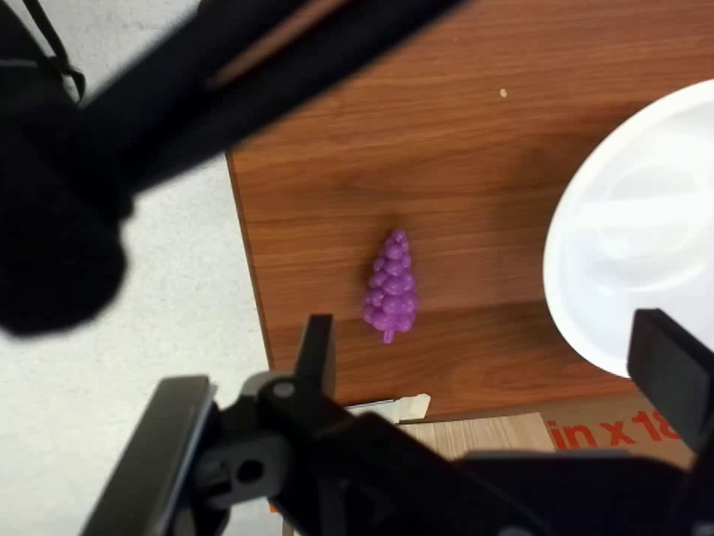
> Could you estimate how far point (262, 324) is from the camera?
About 44 cm.
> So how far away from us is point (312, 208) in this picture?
About 39 cm.
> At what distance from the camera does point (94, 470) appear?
It's about 146 cm away.
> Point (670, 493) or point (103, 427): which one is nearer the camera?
It's point (670, 493).
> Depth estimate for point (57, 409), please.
About 137 cm.
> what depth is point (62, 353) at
Depth: 129 cm.
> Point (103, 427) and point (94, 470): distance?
That's roughly 15 cm.
